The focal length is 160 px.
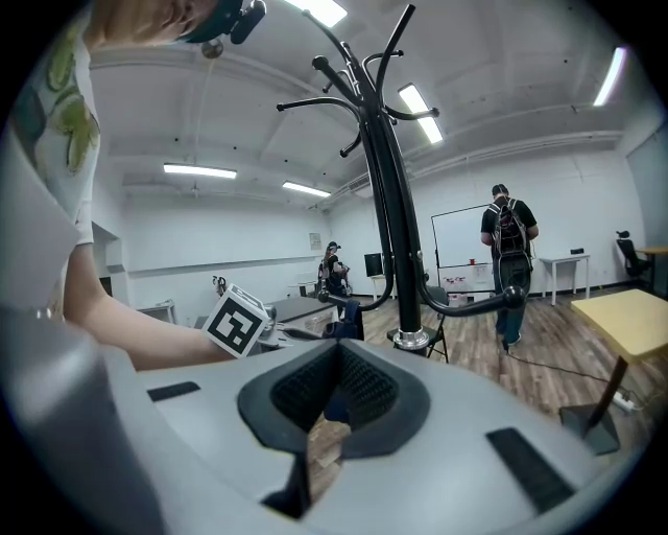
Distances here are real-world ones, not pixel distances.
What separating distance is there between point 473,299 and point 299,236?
14.677 ft

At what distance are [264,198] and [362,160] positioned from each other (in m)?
2.547

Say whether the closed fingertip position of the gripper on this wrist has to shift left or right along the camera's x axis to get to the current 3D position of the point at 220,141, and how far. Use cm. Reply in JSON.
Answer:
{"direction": "left", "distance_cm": 196.2}

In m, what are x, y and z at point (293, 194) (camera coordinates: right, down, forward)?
(-1.171, -1.952, 4.143)

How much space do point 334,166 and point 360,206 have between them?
137.6 cm

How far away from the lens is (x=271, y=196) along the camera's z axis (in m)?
3.664

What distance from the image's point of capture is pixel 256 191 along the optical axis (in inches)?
133.55

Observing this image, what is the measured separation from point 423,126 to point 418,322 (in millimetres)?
2517

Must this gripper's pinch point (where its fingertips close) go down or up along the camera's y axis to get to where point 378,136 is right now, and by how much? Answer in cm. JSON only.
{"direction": "up", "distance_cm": 25.2}

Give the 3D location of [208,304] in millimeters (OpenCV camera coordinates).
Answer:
(-2741, 866, 2804)

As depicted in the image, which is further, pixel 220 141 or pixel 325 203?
pixel 325 203

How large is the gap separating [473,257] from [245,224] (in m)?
4.648

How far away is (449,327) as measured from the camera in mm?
1898

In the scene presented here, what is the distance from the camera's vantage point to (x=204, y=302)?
2.756m

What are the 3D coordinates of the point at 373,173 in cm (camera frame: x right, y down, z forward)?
(5.7, -13.8, 21.8)

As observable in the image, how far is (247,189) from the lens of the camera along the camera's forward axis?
326.4cm

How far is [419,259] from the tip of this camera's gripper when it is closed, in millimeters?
151

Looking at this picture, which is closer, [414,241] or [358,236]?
[414,241]

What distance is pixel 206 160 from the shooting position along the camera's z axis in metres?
2.197

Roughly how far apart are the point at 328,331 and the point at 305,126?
3.102 metres

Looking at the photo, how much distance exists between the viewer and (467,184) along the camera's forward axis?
2.330 metres

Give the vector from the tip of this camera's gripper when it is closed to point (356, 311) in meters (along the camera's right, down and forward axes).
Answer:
(0.040, 0.021, 0.133)

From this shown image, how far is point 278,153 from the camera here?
264.4 centimetres

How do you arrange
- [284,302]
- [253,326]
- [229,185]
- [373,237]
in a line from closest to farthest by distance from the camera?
1. [253,326]
2. [284,302]
3. [229,185]
4. [373,237]

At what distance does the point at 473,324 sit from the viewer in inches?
69.21

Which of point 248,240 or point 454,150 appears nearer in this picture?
point 454,150

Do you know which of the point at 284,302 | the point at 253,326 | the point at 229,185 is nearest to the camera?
the point at 253,326
